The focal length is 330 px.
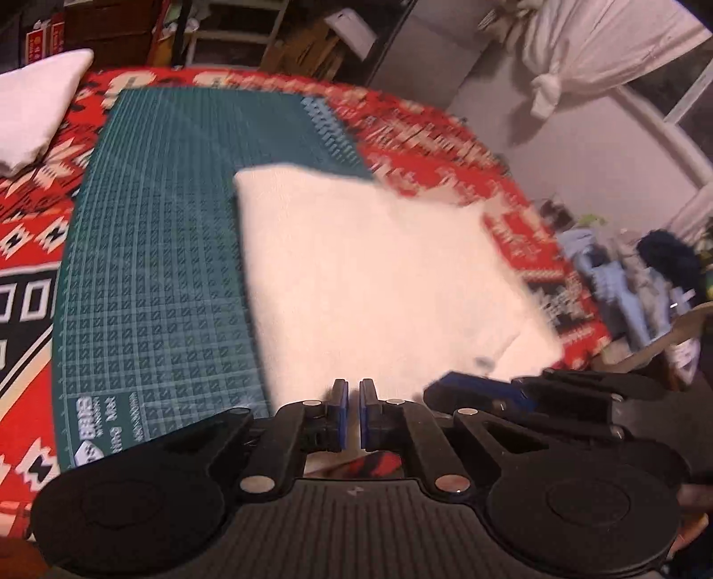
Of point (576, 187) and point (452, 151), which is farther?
point (576, 187)

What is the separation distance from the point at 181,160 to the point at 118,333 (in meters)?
0.181

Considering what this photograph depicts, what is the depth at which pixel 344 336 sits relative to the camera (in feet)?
0.650

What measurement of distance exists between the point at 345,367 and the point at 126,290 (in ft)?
0.506

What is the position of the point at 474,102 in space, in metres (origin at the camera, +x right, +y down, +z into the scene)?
(0.670, -1.177, 1.515)

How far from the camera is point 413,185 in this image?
15.12 inches

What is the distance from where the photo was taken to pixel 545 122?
1.197 m

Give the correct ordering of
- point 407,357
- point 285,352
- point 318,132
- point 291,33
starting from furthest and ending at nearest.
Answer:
point 291,33
point 318,132
point 407,357
point 285,352

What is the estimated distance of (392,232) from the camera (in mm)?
271

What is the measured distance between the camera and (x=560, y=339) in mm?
351

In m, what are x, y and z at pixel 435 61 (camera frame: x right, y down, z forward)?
(0.416, -1.307, 1.338)

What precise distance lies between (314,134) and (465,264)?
0.238 metres

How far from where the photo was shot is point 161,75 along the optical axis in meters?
0.332

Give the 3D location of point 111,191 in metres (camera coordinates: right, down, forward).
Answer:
(-0.208, -0.101, 0.211)

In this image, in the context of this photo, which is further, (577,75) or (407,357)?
(577,75)

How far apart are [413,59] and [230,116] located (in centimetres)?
150.5

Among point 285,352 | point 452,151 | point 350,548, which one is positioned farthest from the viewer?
point 452,151

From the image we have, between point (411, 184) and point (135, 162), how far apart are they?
31.2cm

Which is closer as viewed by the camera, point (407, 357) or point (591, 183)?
point (407, 357)

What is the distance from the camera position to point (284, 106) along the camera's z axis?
14.97 inches

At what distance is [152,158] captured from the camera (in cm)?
24.6

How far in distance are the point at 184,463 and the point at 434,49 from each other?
1.876m

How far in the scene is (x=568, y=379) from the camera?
18.0 cm
